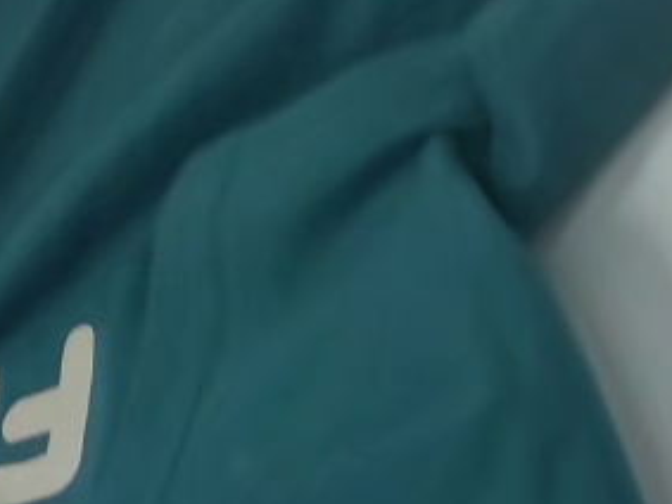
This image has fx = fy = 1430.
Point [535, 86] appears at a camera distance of 31 centimeters.
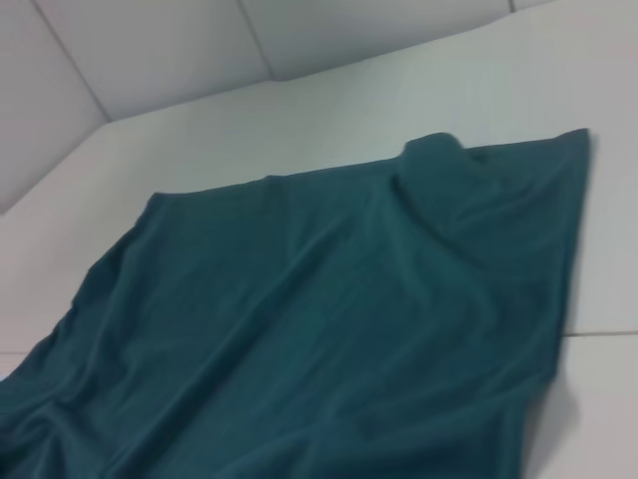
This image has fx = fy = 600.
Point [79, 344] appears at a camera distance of 58 centimeters.
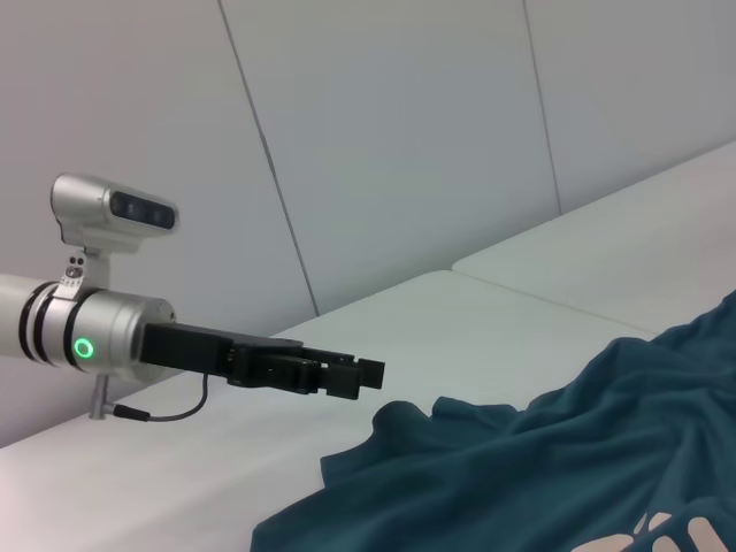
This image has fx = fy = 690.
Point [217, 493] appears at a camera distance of 56 centimeters.
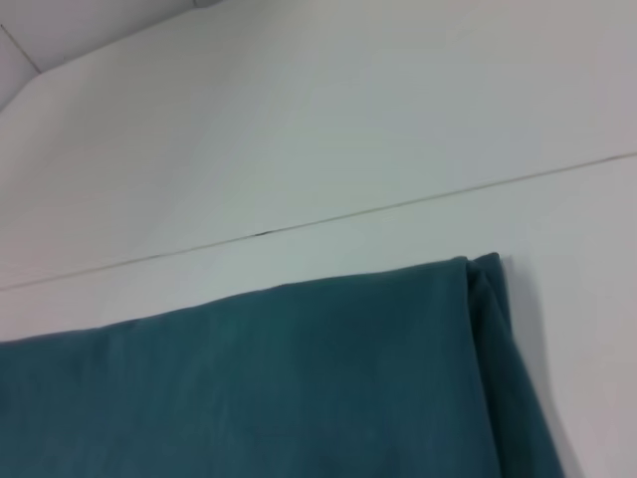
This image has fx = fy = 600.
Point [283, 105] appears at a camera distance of 62 centimeters.
